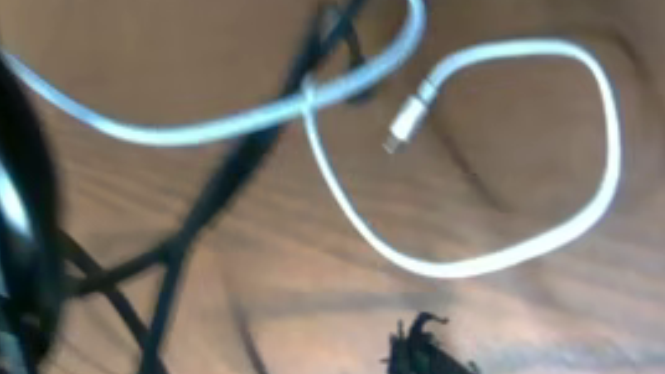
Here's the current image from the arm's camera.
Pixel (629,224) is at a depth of 30.3 cm.
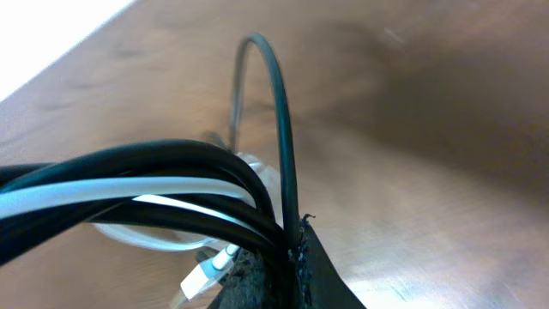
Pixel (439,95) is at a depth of 25.4 cm.
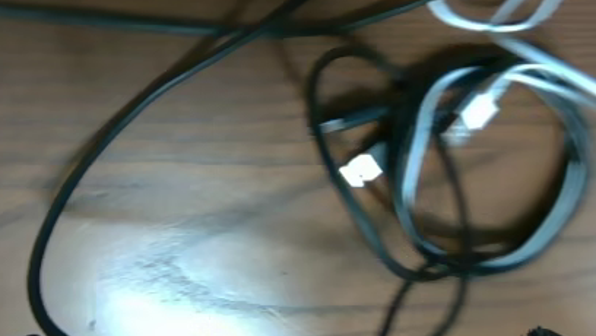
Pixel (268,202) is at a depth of 21.9 cm.
